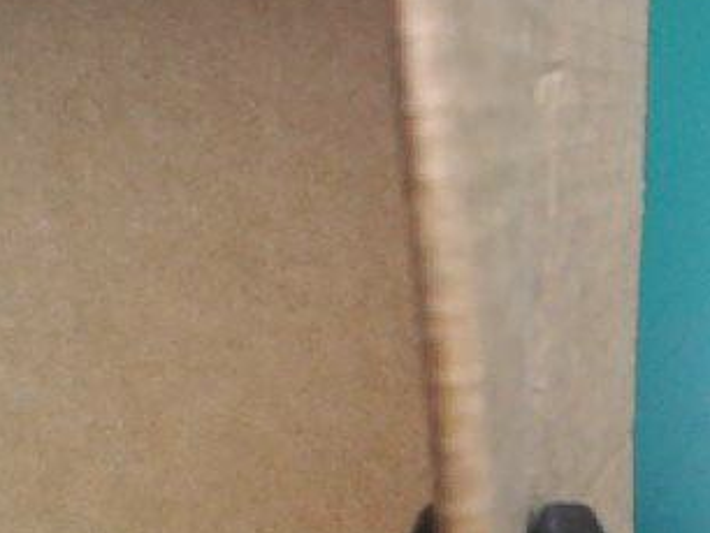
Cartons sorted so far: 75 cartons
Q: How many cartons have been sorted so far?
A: So far, 75 cartons have been sorted.
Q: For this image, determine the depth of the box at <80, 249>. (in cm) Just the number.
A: 19.4
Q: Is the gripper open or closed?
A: The gripper appears to be open, as its two dark tips are apart on either side of an edge.
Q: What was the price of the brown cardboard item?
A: The photo cannot show that.
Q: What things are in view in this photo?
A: In view are brown cardboard with a corrugated edge, a teal surface on the right, and two dark tips at the bottom.
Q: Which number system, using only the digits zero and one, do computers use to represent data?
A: The binary system.
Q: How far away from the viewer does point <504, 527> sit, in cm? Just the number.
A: 9.2
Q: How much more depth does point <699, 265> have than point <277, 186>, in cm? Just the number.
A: 21.4
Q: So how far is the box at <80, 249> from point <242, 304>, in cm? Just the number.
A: 2.9
